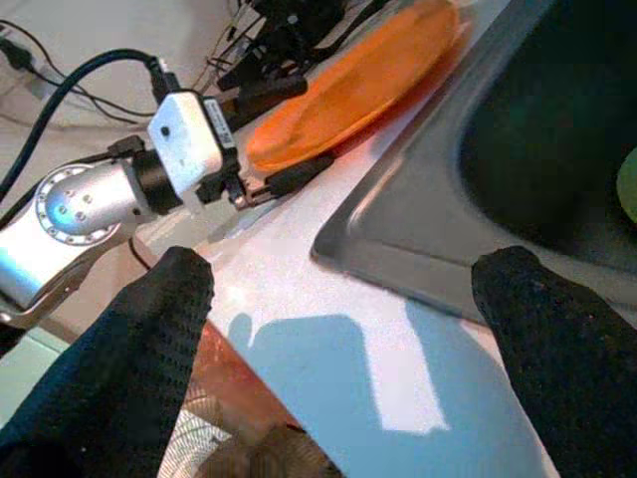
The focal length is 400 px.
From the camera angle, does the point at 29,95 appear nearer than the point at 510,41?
No

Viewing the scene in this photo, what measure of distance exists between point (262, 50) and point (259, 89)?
44.1cm

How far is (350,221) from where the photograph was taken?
240 mm

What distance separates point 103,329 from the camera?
6.7 cm

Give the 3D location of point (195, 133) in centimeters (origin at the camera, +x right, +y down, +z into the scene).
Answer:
(-7.1, -6.1, 23.5)

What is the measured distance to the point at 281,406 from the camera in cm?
19.2

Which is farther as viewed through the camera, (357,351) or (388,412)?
(357,351)

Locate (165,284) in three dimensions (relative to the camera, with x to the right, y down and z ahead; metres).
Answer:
(-0.030, 0.010, 0.081)

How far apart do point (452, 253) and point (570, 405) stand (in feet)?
0.362

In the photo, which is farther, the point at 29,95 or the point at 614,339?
the point at 29,95

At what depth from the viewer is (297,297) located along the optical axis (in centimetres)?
23.2

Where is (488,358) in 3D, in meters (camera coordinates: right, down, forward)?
(0.059, 0.041, 0.134)

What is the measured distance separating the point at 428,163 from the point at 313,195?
10.1 cm

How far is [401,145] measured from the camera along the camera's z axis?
262mm

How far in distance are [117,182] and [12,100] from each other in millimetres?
546

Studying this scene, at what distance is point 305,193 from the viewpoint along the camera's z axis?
1.045 feet

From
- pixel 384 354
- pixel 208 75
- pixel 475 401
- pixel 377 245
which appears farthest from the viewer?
pixel 208 75

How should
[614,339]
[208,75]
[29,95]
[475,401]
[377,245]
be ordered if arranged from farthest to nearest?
[208,75], [29,95], [377,245], [475,401], [614,339]

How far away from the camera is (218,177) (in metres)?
0.264

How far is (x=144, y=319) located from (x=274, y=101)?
27.8 cm

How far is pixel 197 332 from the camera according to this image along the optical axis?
0.295 feet

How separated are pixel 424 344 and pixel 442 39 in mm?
275

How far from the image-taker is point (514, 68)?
0.270 m
